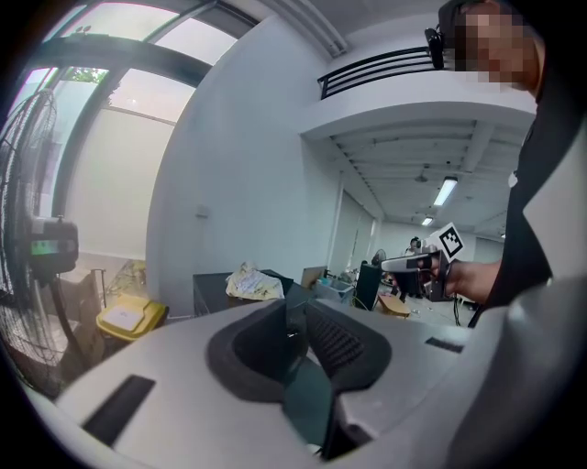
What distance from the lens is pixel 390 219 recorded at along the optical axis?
4.99m

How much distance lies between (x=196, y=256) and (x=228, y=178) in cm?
67.0

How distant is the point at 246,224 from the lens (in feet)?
3.90

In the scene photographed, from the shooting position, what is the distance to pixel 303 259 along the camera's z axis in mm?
1869

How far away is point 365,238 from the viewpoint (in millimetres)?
4698

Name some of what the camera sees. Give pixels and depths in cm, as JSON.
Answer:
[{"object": "machine", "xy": [216, 291], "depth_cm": 60.9}]

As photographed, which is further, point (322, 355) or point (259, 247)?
point (259, 247)

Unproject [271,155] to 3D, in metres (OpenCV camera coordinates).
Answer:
(-0.219, -0.773, 1.243)

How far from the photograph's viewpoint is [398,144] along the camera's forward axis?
1425 millimetres

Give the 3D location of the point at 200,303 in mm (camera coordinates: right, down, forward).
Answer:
(-449, 342, 550)

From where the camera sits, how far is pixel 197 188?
2.819 ft

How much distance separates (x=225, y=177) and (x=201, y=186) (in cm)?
20.3

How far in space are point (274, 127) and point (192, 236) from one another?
1281 millimetres

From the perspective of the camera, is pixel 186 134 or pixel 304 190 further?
pixel 304 190

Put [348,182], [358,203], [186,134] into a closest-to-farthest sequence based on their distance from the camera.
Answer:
[186,134] → [348,182] → [358,203]

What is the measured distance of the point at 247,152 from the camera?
1069mm

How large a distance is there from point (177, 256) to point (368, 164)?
3.04m

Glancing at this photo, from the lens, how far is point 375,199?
3.99 meters
